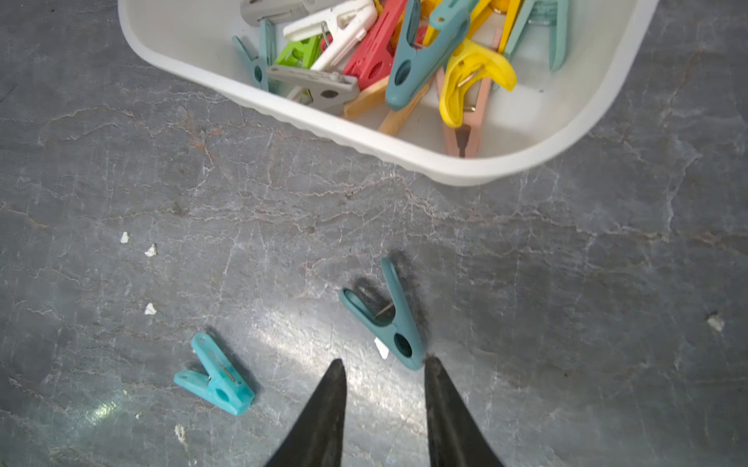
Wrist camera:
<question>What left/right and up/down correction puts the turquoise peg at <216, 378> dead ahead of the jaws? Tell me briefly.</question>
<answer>10.4 cm to the left and 6.8 cm down, roughly.</answer>
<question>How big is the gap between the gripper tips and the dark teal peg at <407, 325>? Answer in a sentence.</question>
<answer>The fingertips are 5.0 cm from the dark teal peg at <407, 325>.</answer>
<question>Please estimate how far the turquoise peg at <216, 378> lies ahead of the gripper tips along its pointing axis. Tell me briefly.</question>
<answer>Roughly 4.6 cm.</answer>
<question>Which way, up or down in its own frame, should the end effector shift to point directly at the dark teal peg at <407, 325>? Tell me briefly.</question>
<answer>The gripper should go down.</answer>
